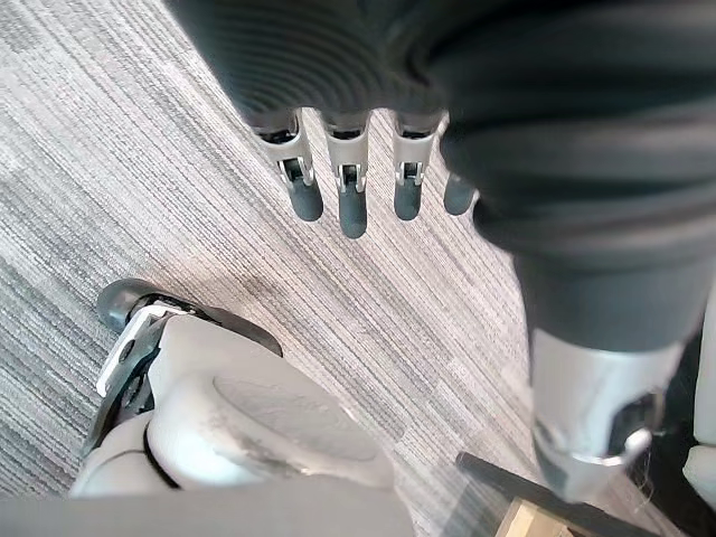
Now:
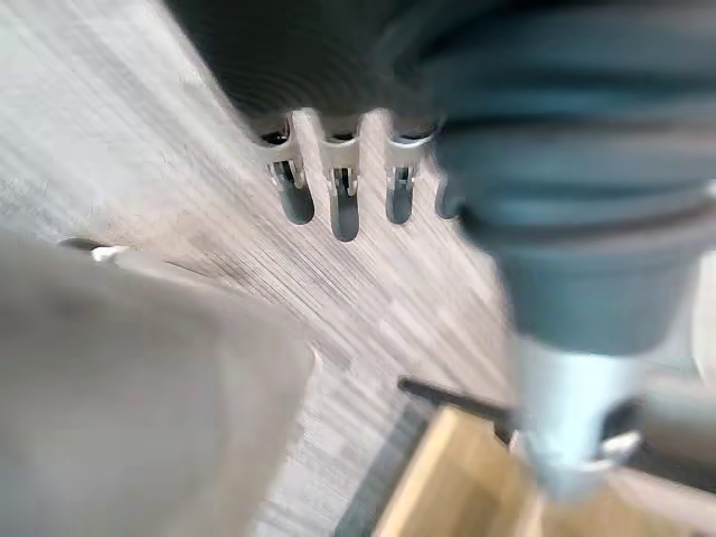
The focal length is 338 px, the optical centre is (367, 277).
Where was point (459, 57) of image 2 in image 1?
on the gripper
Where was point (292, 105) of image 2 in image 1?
on the gripper
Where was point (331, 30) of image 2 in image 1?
on the gripper
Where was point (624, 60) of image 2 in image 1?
on the gripper
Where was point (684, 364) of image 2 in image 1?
out of view
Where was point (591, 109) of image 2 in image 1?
on the gripper
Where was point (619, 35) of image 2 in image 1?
on the gripper
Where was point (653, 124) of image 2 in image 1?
on the gripper
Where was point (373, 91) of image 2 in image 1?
on the gripper
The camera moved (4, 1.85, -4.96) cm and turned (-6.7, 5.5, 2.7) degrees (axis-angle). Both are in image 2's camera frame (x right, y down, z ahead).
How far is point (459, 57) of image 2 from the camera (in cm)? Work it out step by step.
Match in image 1: it moves with the camera, so can't triangulate
Depth by eye ≈ 4.8 cm
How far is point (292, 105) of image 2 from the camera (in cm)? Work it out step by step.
Match in image 1: it moves with the camera, so can't triangulate
Depth by eye ≈ 7.8 cm
